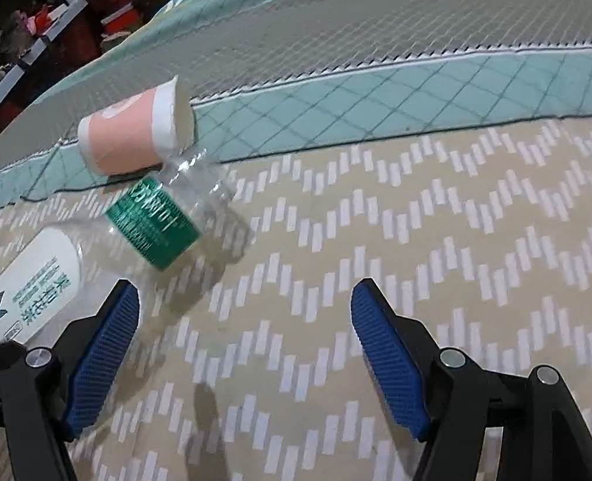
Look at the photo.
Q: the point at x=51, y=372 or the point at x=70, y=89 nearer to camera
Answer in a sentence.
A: Of the point at x=70, y=89 and the point at x=51, y=372, the one nearer the lens is the point at x=51, y=372.
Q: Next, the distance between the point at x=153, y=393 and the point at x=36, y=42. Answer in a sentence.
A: The 3D distance between the point at x=153, y=393 and the point at x=36, y=42 comes to 164.0 centimeters.
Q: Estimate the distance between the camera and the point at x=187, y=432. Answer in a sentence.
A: The distance from the camera to the point at x=187, y=432 comes out to 14.1 centimeters.
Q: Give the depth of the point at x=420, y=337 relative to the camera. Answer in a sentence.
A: In this image, the depth of the point at x=420, y=337 is roughly 9.2 centimeters.
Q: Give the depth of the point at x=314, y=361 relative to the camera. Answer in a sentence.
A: Looking through the camera, the point at x=314, y=361 is about 14.6 centimeters away.
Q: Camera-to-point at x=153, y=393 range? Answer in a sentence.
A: The distance from the camera to the point at x=153, y=393 is 15.6 centimeters.
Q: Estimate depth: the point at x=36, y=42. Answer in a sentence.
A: Seen from the camera, the point at x=36, y=42 lies at a depth of 106.3 centimeters.
